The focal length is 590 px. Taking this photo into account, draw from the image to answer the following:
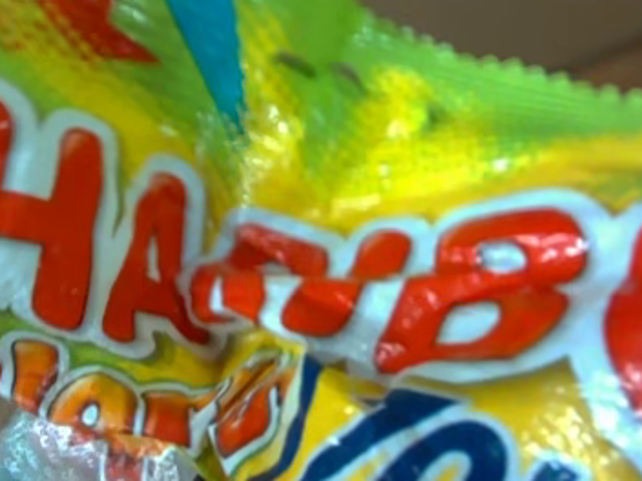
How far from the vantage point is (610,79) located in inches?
13.19

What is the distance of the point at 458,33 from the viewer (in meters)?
0.30

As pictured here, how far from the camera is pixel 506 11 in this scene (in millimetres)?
300

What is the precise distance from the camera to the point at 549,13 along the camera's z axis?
30.7 centimetres

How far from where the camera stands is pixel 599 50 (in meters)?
0.34

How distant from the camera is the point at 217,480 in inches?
3.11

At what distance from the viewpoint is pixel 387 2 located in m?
0.28
